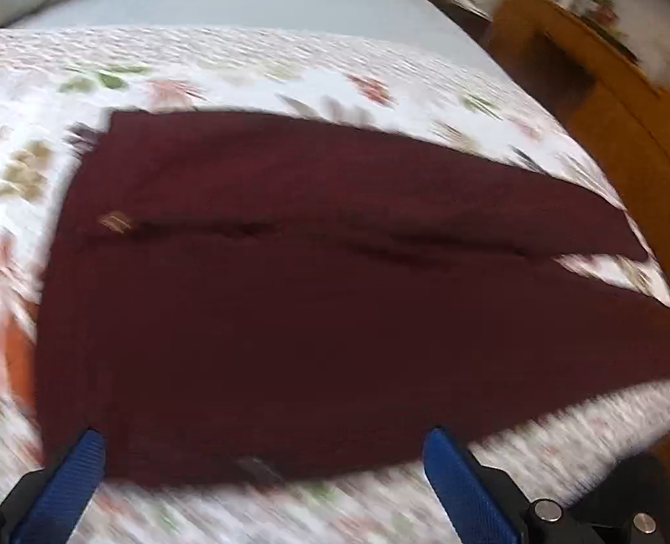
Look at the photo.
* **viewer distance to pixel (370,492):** 234 millimetres
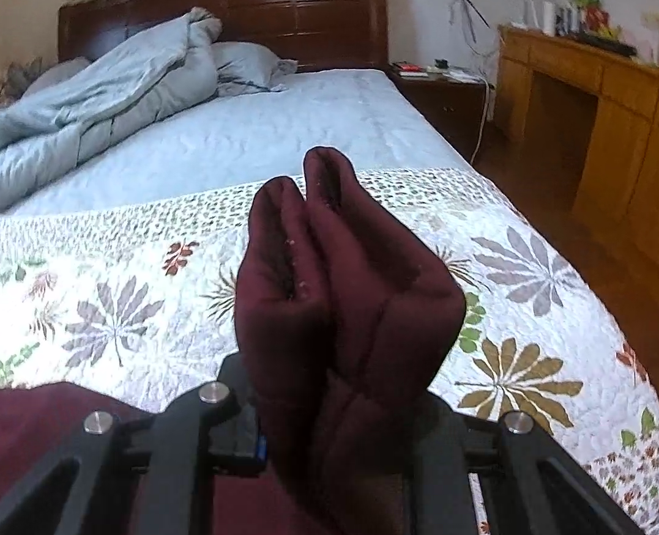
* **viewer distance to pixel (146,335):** 394 millimetres
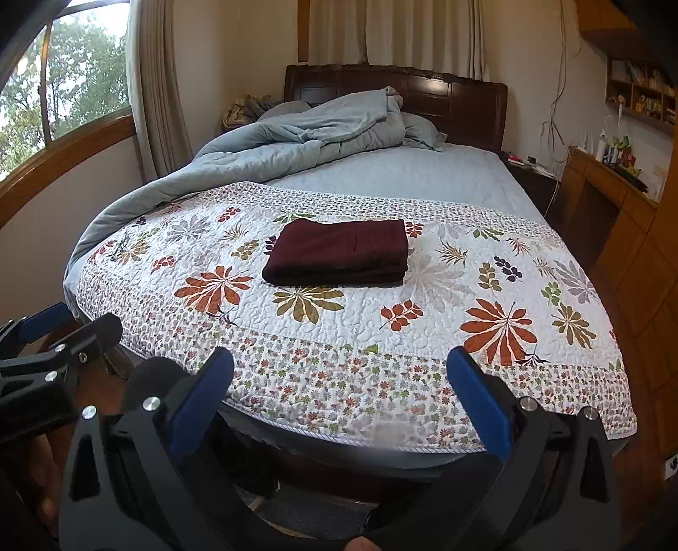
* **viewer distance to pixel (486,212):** 798 millimetres
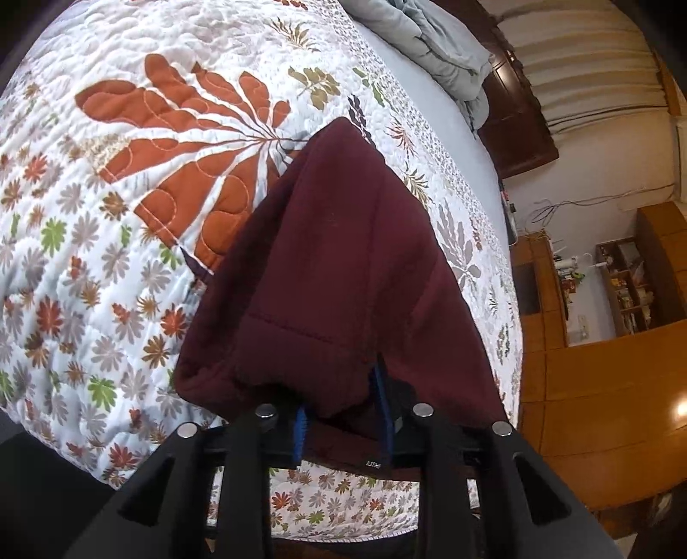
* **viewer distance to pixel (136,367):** 79 millimetres
